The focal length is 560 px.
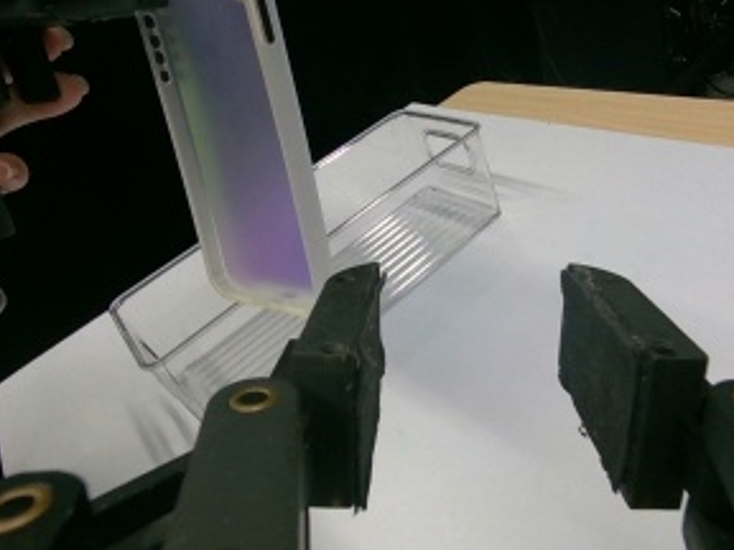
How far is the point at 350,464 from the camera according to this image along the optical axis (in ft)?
0.241

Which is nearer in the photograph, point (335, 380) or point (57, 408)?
point (335, 380)

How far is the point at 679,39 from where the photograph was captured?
4.876 feet

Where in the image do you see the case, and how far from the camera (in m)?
(240, 148), 0.214 m

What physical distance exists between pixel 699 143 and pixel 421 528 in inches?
12.89

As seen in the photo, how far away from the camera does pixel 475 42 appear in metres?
1.474

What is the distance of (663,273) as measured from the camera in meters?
0.300

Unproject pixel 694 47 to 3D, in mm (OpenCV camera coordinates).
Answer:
(971, -679, 1542)

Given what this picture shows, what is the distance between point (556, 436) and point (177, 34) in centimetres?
23.4

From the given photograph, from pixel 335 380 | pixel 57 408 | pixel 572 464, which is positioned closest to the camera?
pixel 335 380

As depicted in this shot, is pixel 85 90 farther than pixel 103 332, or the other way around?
pixel 103 332

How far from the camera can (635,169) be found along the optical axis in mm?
384

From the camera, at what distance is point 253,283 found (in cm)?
24.4

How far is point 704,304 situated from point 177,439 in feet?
1.048

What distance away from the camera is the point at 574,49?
142.7 centimetres

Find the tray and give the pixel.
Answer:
[409, 204]

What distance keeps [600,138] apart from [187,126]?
1.092 ft

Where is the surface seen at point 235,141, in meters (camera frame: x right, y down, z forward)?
(-0.049, -0.051, 0.215)

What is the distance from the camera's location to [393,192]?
13.88 inches
